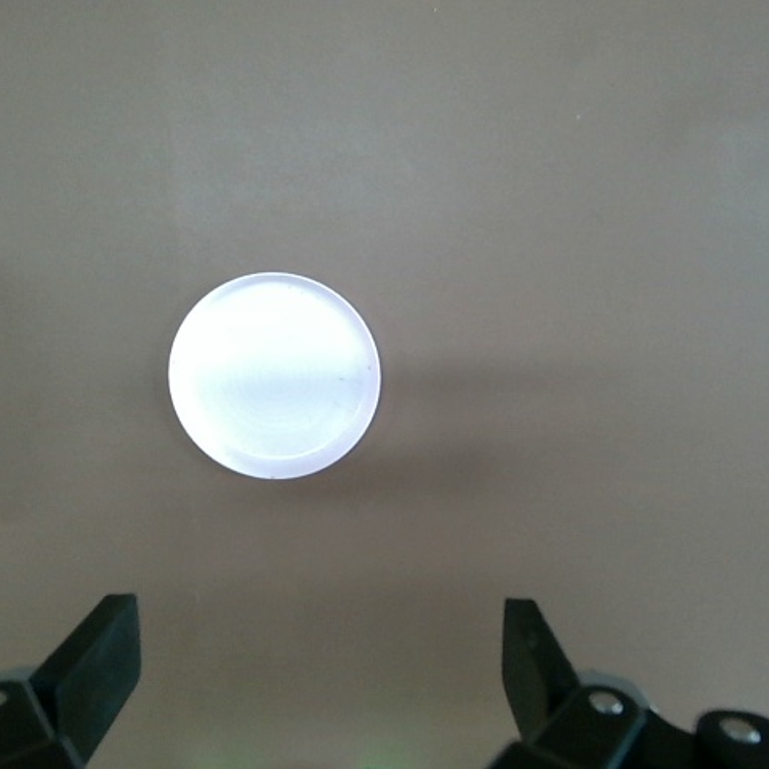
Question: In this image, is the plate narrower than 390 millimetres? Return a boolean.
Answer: true

